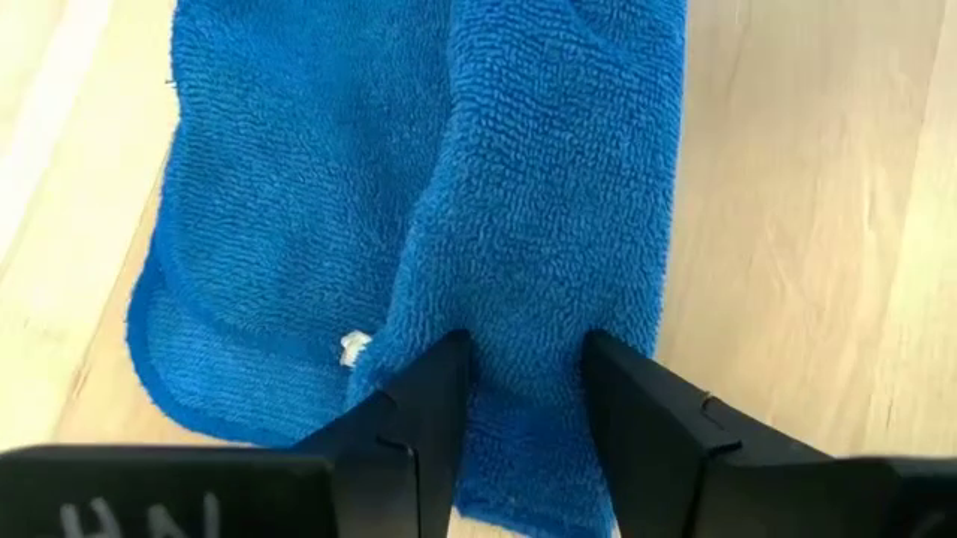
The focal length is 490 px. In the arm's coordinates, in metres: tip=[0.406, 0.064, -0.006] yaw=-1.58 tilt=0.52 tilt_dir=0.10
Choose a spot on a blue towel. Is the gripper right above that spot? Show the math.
Blue towel: at (495, 195)
Going straight down, the gripper lands at: (527, 358)
Error right in the image ≈ -0.006 m
Error up in the image ≈ 0.033 m
Image right, in the arm's axes = (cos(yaw), sin(yaw)) = (cos(-1.58), sin(-1.58)) = (-0.009, -1.000)
Image up, in the arm's axes = (-sin(yaw), cos(yaw)) = (1.000, -0.009)
Move = error right × image right + error up × image up = -0.006 × (-0.009, -1.000) + 0.033 × (1.000, -0.009) = (0.033, 0.006) m
Goal = tip + move = (0.406, 0.064) + (0.033, 0.006) = (0.439, 0.070) m
Distance to move = √(0.033² + 0.006²) = 0.034 m
Lined up (within 0.02 m)? 0.034 ≥ 0.02, so no
